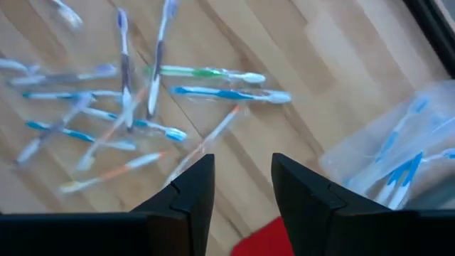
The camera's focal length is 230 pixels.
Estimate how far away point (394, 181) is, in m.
0.35
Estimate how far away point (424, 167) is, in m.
0.35
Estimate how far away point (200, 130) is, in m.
0.36
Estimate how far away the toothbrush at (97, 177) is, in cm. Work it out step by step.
True size: about 19.4 cm
Endpoints: (60, 191), (166, 153)
Apparent size = sqrt((166 - 60)^2 + (191 - 153)^2) = 113 px
Depth = focal length * true size / apparent size = 230 * 19.4 / 113 = 39.5 cm
